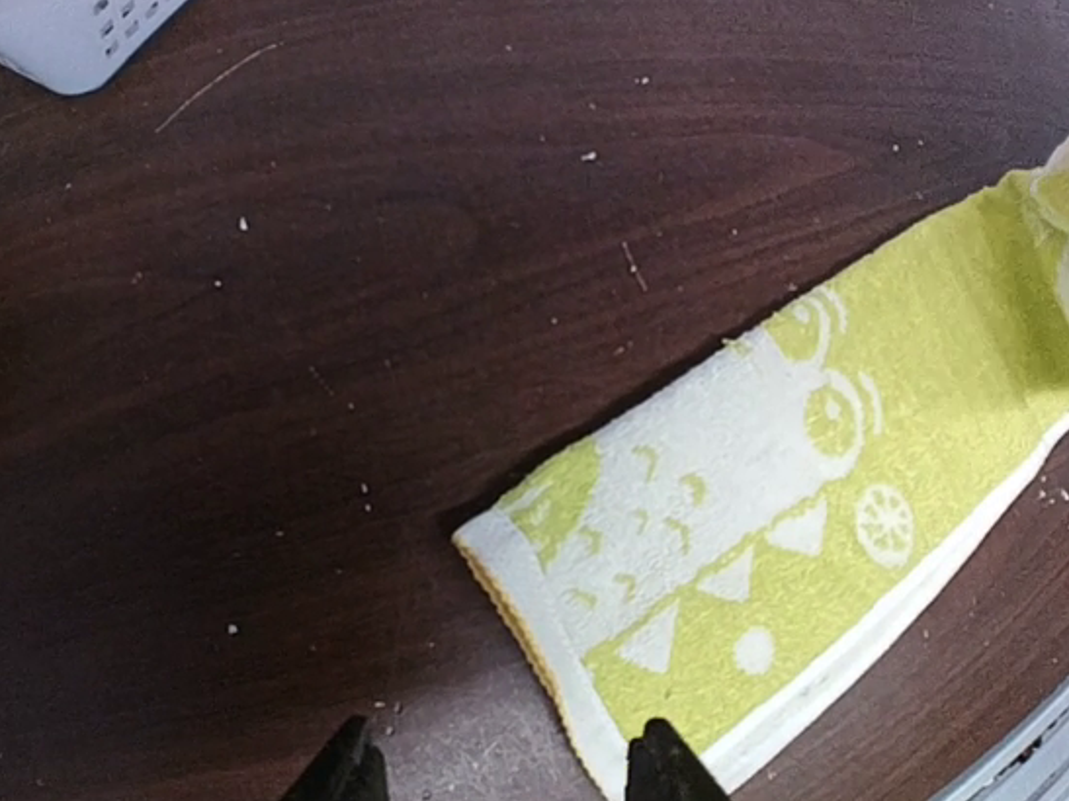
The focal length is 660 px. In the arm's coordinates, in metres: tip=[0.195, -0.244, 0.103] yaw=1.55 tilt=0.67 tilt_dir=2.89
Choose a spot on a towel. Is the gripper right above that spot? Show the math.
Towel: pixel (774, 528)
Spot straight below the gripper: (447, 660)
Gap right in the image ≈ 0.106 m
Gap up in the image ≈ 0.038 m
Image right, in the arm's axes = (cos(yaw), sin(yaw)) = (cos(1.55), sin(1.55)) = (0.021, 1.000)
Image up, in the arm's axes = (-sin(yaw), cos(yaw)) = (-1.000, 0.021)
Move = gap right × image right + gap up × image up = 0.106 × (0.021, 1.000) + 0.038 × (-1.000, 0.021) = (-0.036, 0.107) m
Target = tip + move = (0.195, -0.244) + (-0.036, 0.107) = (0.159, -0.137) m
Length of the move = √((-0.036)² + 0.107²) = 0.113 m
Lined up (within 0.02 m)? 0.113 ≥ 0.02, so no
